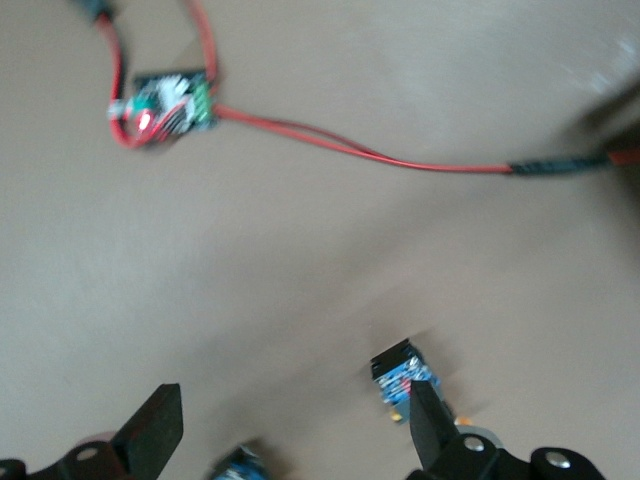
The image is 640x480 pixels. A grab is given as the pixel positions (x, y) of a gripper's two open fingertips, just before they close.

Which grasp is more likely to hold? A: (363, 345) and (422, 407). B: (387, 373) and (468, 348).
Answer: A

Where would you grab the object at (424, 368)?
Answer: [[362, 384], [443, 363]]

